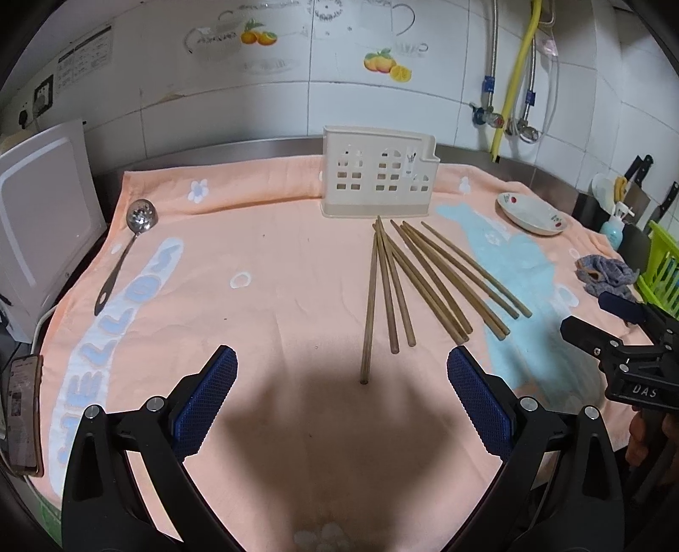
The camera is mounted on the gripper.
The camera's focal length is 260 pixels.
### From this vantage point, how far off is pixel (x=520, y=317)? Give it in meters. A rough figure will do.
0.26

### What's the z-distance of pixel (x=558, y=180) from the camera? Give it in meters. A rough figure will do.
0.49

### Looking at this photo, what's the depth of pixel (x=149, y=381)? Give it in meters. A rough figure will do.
0.17

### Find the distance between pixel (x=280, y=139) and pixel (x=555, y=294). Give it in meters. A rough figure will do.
0.52

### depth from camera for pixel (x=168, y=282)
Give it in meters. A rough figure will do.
0.27

